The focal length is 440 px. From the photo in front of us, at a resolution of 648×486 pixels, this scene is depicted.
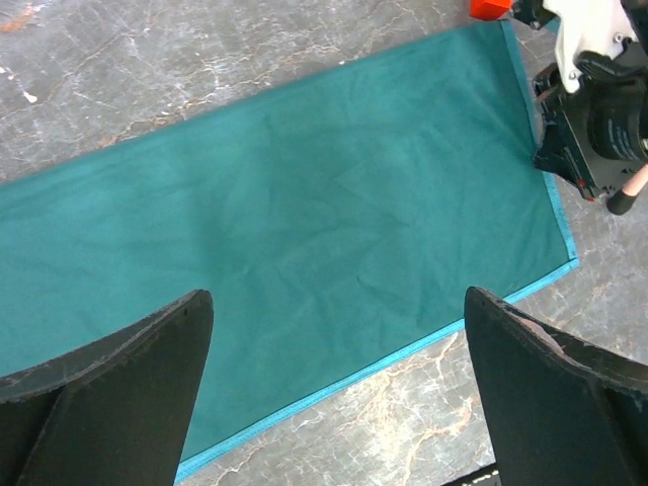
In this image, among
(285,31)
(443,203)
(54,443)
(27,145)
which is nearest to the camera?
(54,443)

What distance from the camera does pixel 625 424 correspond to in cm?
6.3

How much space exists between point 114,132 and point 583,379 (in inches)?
12.83

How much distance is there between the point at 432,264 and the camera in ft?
1.223

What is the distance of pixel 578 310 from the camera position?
0.410 m

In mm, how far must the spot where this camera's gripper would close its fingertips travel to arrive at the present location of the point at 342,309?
208

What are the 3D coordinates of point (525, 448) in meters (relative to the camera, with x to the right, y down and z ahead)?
(0.046, 0.047, 0.098)

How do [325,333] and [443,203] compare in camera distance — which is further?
[443,203]

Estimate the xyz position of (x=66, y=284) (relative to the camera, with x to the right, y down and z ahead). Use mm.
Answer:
(-178, 28, 308)

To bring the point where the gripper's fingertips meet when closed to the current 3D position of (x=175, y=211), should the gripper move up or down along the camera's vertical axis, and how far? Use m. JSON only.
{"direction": "up", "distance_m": 0.042}

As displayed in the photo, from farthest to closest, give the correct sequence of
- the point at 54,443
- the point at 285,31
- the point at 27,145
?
the point at 285,31 → the point at 27,145 → the point at 54,443

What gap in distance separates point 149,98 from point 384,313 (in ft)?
0.800

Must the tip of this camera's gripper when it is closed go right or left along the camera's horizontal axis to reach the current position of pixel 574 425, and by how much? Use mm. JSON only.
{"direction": "right", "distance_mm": 41}

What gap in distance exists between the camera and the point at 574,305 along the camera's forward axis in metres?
0.409

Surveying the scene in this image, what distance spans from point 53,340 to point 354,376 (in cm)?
22.1

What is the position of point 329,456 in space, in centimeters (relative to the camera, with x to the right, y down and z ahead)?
(0.5, 17.3, 35.2)

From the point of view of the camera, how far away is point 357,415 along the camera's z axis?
0.358 m

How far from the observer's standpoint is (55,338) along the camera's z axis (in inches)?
12.07

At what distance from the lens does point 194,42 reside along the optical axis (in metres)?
0.328

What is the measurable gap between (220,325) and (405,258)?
159mm

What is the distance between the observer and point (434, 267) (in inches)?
14.71

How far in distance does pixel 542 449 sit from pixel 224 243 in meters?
0.274

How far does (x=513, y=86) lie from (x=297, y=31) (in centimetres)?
20.2

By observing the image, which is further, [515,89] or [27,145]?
[515,89]

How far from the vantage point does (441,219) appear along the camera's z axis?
0.375m

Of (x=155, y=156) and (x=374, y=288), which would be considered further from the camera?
(x=374, y=288)

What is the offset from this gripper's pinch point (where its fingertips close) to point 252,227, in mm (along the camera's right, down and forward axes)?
(-59, -31, 189)
